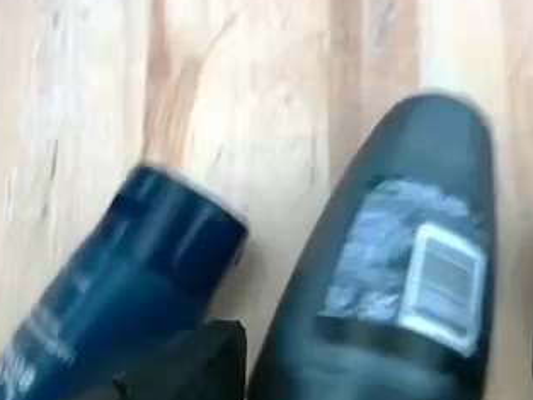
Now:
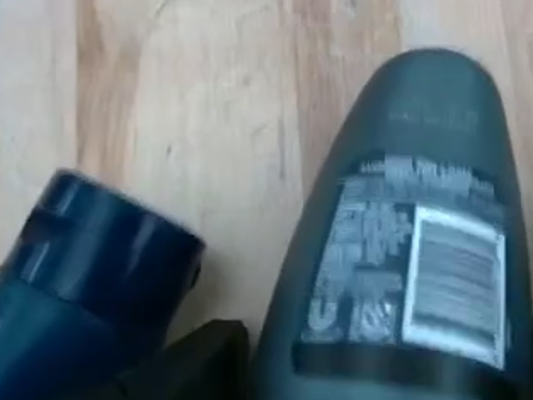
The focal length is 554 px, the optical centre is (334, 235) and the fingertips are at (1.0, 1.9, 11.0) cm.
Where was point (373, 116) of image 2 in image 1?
[388, 145]
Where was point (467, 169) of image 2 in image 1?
[460, 198]
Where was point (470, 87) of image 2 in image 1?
[467, 131]
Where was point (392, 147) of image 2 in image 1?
[402, 172]
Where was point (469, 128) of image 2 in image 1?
[463, 165]
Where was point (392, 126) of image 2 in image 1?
[402, 156]
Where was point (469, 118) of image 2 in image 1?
[463, 156]
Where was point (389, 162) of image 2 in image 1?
[399, 184]
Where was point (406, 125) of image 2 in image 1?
[413, 156]
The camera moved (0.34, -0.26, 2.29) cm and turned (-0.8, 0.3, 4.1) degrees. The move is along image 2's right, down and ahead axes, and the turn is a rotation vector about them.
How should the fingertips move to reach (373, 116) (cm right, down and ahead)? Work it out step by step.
In image 1: (388, 145)
Lens distortion: small, but there's too little parallax to triangulate reliably
Depth by eye ≈ 9.7 cm
Right of the camera = (x - centre x) * depth / focal length = (373 - 334) * 9.7 / 554 = 0.7 cm
Down from the camera = (y - centre y) * depth / focal length = (116 - 235) * 9.7 / 554 = -2.1 cm
From the fingertips = (right, down, depth) - fingertips = (0.7, -2.1, 9.7) - (1.0, 1.9, 11.0) = (-0.3, -4.0, -1.3) cm
Is that point where the fingertips would close? no
